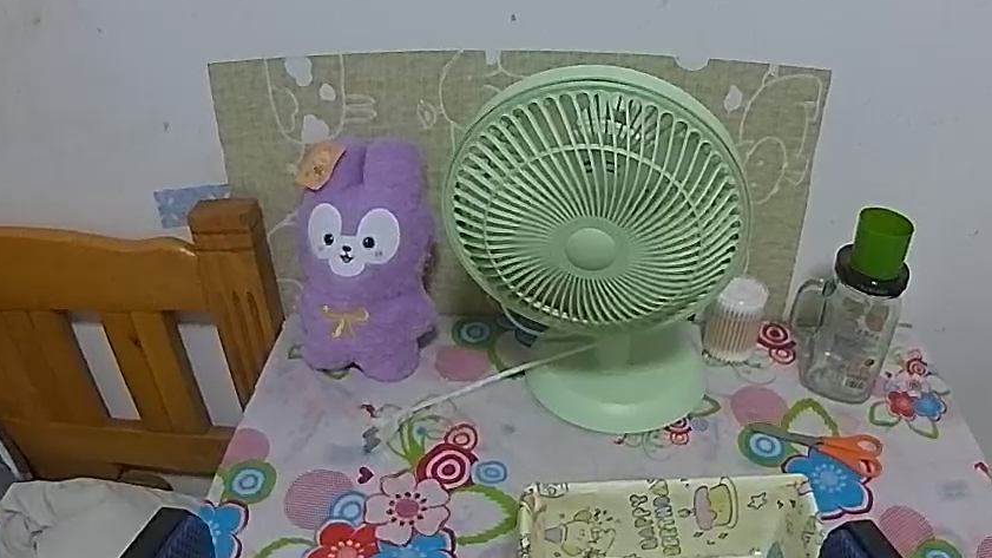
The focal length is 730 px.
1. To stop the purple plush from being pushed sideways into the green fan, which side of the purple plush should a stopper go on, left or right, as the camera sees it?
Right.
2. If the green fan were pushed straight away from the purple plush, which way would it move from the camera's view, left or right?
Right.
